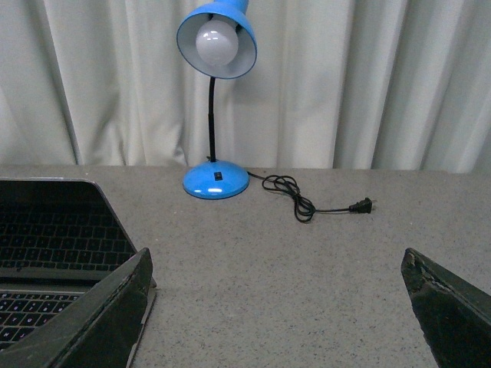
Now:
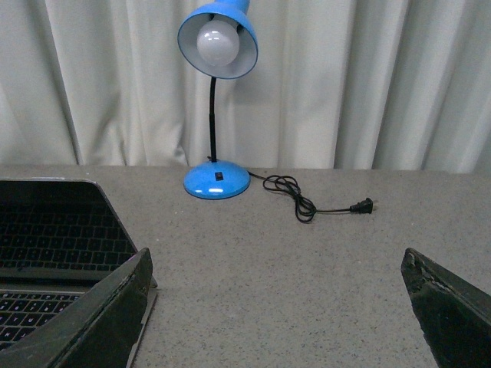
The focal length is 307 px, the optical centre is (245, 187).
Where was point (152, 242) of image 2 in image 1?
[151, 242]
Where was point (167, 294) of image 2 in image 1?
[166, 293]
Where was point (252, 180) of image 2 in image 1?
[251, 180]
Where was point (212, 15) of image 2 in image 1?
[211, 15]
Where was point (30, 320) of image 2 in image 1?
[29, 320]
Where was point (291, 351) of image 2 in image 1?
[290, 351]
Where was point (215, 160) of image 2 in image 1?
[214, 160]
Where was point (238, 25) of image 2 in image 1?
[237, 25]
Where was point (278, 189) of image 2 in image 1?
[277, 189]
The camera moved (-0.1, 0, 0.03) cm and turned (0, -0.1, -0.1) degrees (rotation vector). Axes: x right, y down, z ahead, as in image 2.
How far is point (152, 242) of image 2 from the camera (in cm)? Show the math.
Same point in image 1: (151, 242)
Lens distortion: small
Without the rotation = (151, 242) rotated by (0, 0.1, 0.1) degrees = (151, 242)
Shift in x = 151 - 152 = -1 px, too small to triangulate
Estimated depth ~ 48.1 cm
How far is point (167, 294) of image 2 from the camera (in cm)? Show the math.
Same point in image 1: (166, 293)
Lens distortion: small
Without the rotation = (166, 293) rotated by (0, 0.1, 0.1) degrees = (166, 293)
Shift in x = 166 - 167 = -1 px, too small to triangulate
Estimated depth ~ 39.3 cm
